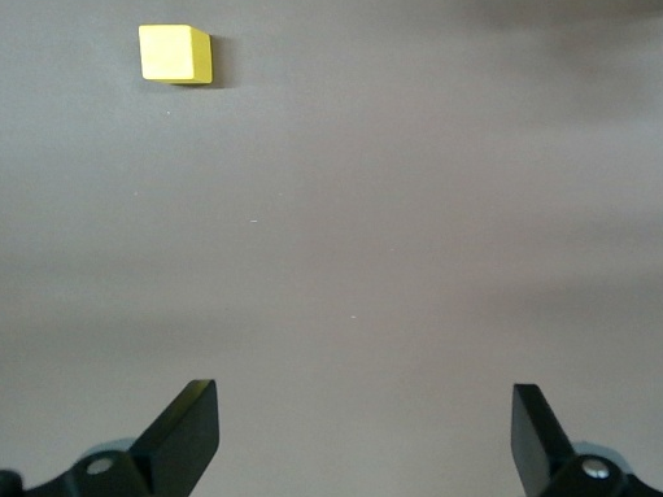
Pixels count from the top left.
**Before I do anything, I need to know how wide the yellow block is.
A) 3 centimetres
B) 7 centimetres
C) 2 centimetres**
B

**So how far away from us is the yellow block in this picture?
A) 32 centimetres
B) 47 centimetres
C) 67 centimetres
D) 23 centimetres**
B

